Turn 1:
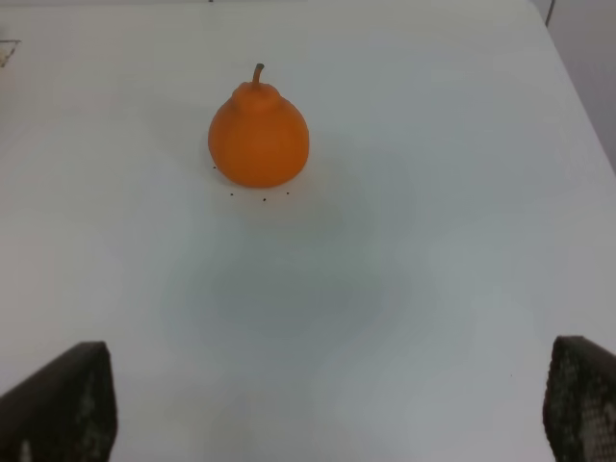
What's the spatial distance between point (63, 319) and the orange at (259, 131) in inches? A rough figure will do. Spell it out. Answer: Eight inches.
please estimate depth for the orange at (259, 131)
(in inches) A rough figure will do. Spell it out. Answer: Seventeen inches.
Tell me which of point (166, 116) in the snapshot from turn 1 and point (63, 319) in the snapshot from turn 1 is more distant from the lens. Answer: Point (166, 116) in the snapshot from turn 1.
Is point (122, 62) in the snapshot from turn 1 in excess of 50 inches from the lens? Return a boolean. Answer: False
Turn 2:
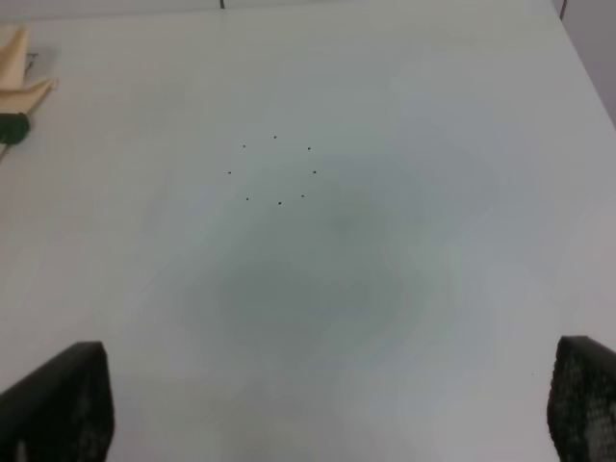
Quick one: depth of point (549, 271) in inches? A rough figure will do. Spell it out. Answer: Seventeen inches.
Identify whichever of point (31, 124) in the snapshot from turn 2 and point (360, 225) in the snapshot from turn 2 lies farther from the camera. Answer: Point (31, 124) in the snapshot from turn 2.
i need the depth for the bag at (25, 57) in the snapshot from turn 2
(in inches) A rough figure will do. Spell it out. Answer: Twenty-five inches.
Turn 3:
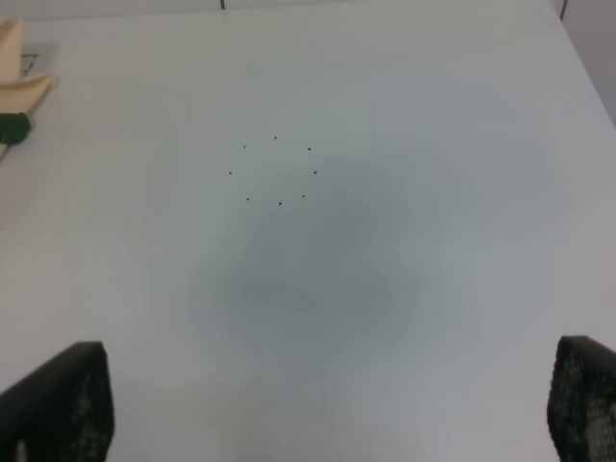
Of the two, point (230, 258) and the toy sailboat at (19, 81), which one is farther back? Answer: The toy sailboat at (19, 81).
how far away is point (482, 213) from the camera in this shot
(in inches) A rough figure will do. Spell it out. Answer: Eighteen inches.
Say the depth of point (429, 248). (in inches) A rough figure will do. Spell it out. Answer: Eighteen inches.
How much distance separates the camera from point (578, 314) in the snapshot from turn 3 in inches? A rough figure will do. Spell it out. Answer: Sixteen inches.
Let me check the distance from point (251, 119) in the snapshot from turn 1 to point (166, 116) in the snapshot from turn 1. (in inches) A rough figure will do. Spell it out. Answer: Six inches.
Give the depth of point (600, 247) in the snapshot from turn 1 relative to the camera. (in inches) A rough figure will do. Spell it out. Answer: Eighteen inches.
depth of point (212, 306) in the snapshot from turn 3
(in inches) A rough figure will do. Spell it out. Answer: Sixteen inches.
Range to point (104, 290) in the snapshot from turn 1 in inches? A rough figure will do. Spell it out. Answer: Sixteen inches.
